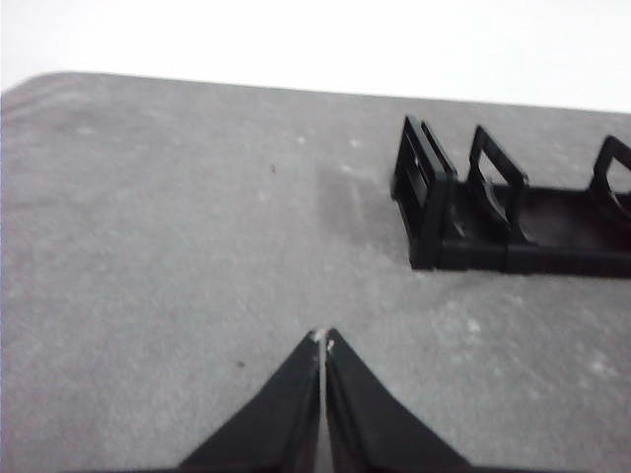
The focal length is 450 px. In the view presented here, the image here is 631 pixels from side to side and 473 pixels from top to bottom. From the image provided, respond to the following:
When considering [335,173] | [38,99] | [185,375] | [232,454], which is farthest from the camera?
[38,99]

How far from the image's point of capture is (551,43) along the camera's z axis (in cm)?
67.5

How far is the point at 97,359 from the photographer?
9.78 inches

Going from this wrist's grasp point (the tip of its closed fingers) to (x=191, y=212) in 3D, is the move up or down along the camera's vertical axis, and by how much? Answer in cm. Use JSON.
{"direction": "up", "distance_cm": 5.1}

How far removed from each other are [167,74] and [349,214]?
45.6 centimetres

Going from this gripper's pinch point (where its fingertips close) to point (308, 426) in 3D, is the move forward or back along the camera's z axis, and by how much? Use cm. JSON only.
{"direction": "back", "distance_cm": 2.9}

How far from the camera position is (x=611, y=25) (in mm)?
660

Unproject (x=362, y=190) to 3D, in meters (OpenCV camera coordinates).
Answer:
(0.039, -0.046, 0.441)

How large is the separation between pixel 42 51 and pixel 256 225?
54.1cm

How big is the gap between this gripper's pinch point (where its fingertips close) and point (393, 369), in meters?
0.149

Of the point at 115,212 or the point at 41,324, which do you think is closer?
the point at 41,324

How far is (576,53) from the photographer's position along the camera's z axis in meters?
0.683

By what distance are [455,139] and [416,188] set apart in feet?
0.859

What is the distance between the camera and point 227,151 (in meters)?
0.491

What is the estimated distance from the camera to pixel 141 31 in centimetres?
65.9

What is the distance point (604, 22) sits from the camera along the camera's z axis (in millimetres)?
658

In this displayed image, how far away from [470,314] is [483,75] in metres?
0.521

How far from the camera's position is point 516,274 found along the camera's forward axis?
34.6cm

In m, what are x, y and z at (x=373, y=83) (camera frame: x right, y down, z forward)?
(0.078, -0.242, 0.703)

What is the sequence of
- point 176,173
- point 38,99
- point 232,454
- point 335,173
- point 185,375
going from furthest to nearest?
1. point 38,99
2. point 335,173
3. point 176,173
4. point 185,375
5. point 232,454

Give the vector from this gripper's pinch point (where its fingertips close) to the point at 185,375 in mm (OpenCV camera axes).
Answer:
(-75, 46, 121)

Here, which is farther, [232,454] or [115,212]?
[115,212]

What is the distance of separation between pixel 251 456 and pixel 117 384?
197 mm

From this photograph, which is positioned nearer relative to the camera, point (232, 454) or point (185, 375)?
point (232, 454)

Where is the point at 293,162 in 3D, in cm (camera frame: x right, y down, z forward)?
(-3.2, -8.1, 48.3)

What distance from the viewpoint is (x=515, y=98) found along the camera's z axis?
0.720 m

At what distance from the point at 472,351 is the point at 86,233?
0.956 feet
